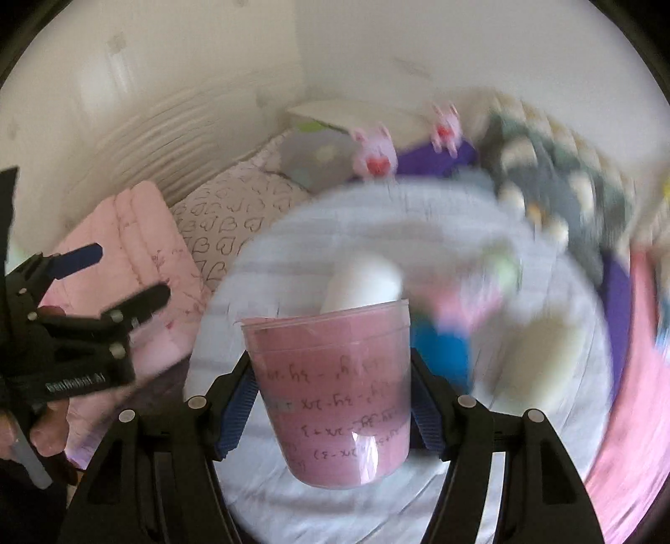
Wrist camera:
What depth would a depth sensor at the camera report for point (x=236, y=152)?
The camera is 164.5cm from point (x=236, y=152).
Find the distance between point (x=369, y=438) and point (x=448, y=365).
About 12.8cm apart.
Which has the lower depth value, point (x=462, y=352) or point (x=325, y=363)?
Point (x=325, y=363) is the nearer one.
